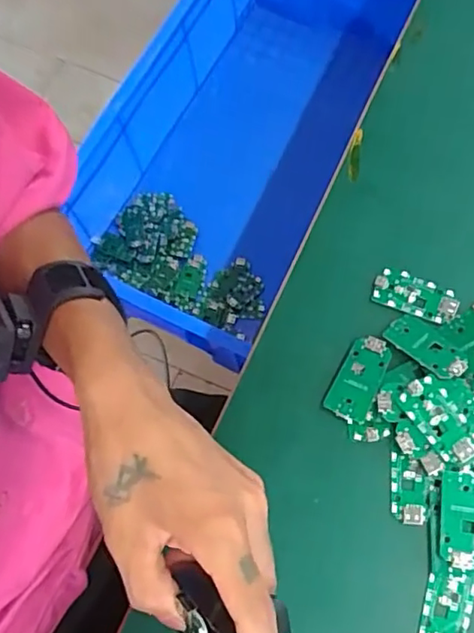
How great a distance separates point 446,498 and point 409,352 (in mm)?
109

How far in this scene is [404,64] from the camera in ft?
1.720

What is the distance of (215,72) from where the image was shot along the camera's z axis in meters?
1.079

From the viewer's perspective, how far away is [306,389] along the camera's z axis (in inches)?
16.35

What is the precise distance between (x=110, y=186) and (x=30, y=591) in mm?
619

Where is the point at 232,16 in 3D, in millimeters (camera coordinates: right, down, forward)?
(1, -480, 1049)

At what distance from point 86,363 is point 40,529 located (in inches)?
9.01

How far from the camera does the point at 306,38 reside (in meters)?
1.114

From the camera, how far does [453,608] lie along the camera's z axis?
0.341 metres

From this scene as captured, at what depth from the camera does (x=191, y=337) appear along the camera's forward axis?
0.725 meters

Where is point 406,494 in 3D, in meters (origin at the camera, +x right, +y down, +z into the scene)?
(0.121, 0.128, 0.377)

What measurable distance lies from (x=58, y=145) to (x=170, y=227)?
52.0 centimetres

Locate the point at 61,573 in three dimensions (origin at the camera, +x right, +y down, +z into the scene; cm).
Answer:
(-14.2, 21.5, 45.1)

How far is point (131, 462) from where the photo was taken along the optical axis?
260 mm

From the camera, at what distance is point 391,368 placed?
41.2 centimetres

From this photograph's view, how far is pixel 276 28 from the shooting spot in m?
1.132

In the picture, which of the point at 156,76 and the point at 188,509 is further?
the point at 156,76

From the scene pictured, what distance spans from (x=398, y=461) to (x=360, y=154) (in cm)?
26.2

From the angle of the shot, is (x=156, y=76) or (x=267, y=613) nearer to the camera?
(x=267, y=613)

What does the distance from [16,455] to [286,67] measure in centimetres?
85.9
